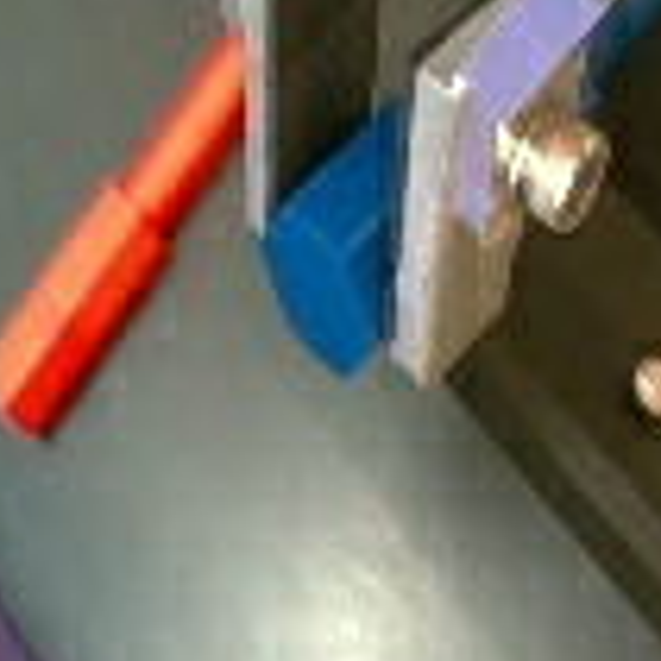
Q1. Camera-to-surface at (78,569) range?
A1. 27 centimeters

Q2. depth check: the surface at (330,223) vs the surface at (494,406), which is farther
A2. The surface at (494,406)

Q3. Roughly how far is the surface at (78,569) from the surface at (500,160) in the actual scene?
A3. 19 centimeters

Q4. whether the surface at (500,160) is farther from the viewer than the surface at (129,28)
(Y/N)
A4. N

